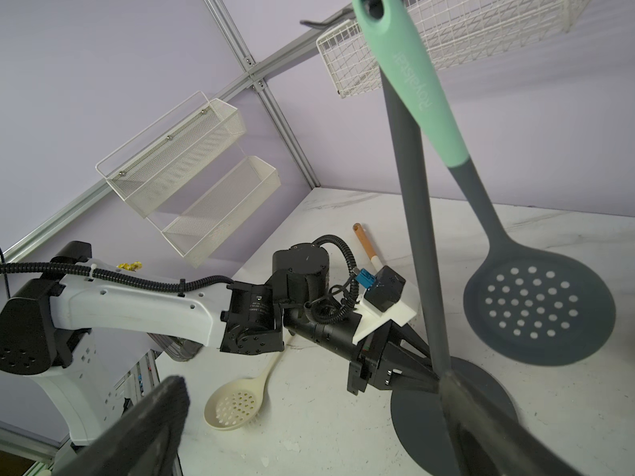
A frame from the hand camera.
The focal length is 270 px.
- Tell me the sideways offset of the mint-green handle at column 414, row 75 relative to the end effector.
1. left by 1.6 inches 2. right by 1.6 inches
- 2
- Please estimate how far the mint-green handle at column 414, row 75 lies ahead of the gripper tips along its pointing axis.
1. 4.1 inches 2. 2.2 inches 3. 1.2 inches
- 2
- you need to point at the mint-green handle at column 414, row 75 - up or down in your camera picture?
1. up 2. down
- 1
